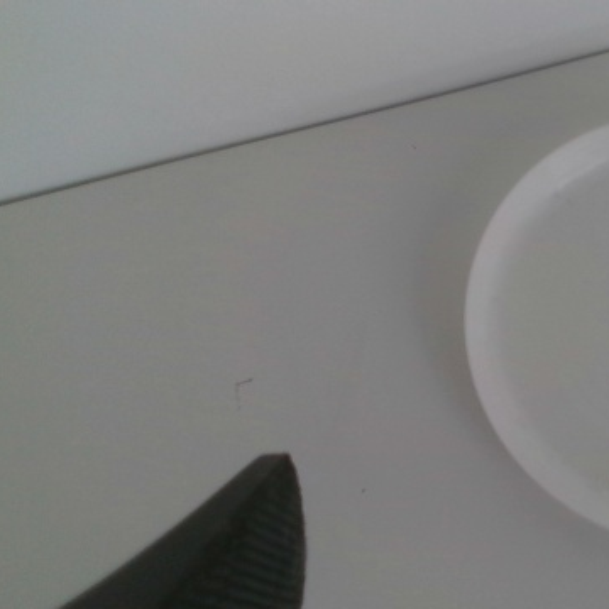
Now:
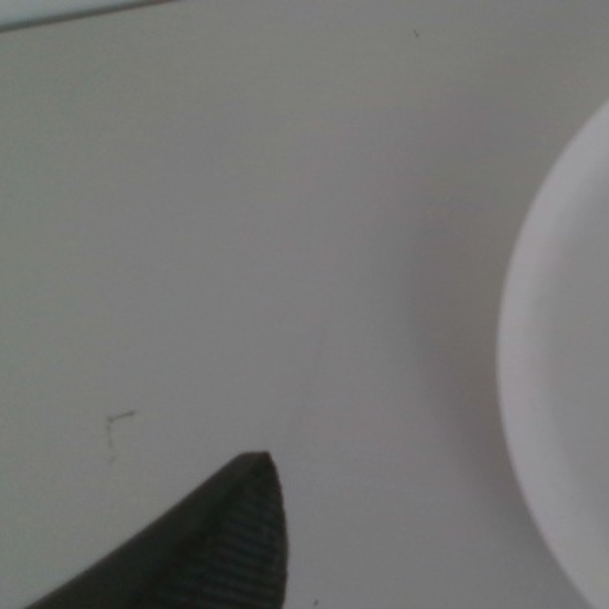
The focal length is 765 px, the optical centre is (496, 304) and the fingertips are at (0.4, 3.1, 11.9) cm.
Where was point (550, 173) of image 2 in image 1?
[493, 221]
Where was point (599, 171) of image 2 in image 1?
[526, 219]
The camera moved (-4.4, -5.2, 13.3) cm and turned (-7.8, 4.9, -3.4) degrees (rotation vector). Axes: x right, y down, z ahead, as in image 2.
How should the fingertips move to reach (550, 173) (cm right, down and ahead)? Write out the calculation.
In image 1: (493, 221)
Lens distortion: small
Without the rotation = (493, 221) rotated by (7.8, -4.9, 3.4) degrees = (435, 111)
Shift in x = 435 - 550 = -115 px
Pixels from centre = 435 - 496 = -61 px
Depth = (focal length * move right - pixels from centre * move ahead) / shift = (765 * (-4.4) - (-61) * 13.3) / (-115) = (-3366 - (-811.3)) / (-115) = -2554.7 / (-115) = 22.2 cm
Right of the camera = (x - centre x) * depth / focal length = (550 - 496) * 22.2 / 765 = 1.6 cm
Down from the camera = (y - centre y) * depth / focal length = (173 - 304) * 22.2 / 765 = -3.8 cm
From the fingertips = (right, down, depth) - fingertips = (1.6, -3.8, 22.2) - (0.4, 3.1, 11.9) = (1.2, -6.9, 10.3) cm
Between the fingers? no
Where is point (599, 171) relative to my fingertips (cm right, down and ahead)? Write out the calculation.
In image 1: (526, 219)
Lens distortion: small
Without the rotation = (526, 219) rotated by (7.8, -4.9, 3.4) degrees = (469, 111)
Shift in x = 469 - 599 = -130 px
Pixels from centre = 469 - 496 = -27 px
Depth = (focal length * move right - pixels from centre * move ahead) / shift = (765 * (-4.4) - (-27) * 13.3) / (-130) = (-3366 - (-359.1)) / (-130) = -3006.9 / (-130) = 23.1 cm
Right of the camera = (x - centre x) * depth / focal length = (599 - 496) * 23.1 / 765 = 3.1 cm
Down from the camera = (y - centre y) * depth / focal length = (171 - 304) * 23.1 / 765 = -4.0 cm
From the fingertips = (right, down, depth) - fingertips = (3.1, -4.0, 23.1) - (0.4, 3.1, 11.9) = (2.7, -7.1, 11.2) cm
Between the fingers? no
